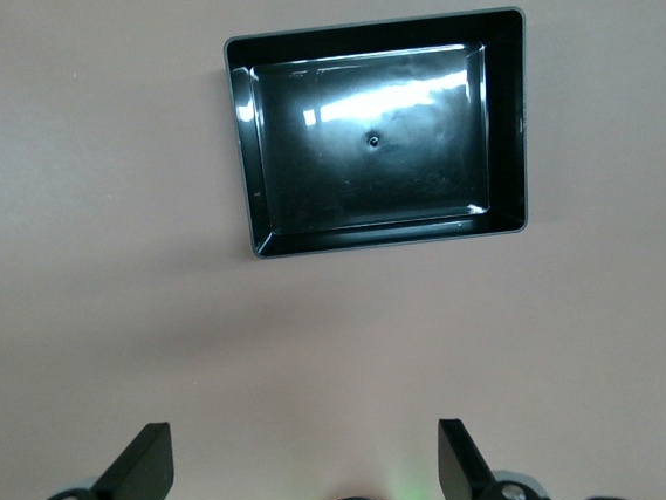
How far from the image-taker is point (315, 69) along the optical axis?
0.582 m

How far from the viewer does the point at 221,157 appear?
0.602 metres

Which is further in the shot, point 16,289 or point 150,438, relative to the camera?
point 16,289

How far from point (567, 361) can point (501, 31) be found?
0.466 metres

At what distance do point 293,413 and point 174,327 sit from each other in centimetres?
21.8

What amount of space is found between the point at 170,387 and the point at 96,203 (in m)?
0.284

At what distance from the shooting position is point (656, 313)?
2.126 ft

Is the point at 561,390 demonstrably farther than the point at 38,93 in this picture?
Yes

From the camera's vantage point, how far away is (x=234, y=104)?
52.0cm

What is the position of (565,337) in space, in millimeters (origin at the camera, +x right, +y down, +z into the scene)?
(342, 129, 655)

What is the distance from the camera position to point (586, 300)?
0.644 meters

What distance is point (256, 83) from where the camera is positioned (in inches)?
23.04

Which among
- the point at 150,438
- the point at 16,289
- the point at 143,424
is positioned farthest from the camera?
the point at 143,424

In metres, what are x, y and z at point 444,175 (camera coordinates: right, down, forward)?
(0.150, -0.100, 0.612)

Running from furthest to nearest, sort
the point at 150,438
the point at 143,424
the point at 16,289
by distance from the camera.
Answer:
1. the point at 143,424
2. the point at 16,289
3. the point at 150,438

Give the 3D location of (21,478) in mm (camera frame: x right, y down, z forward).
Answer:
(-489, 359, 697)

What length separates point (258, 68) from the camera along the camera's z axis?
58.2cm

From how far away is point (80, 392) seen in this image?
668 millimetres

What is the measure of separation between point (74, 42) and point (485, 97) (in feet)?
1.726

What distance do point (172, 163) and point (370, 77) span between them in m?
0.281

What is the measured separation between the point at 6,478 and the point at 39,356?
0.731 ft

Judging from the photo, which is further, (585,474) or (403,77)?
(585,474)

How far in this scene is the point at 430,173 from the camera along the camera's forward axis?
611 millimetres
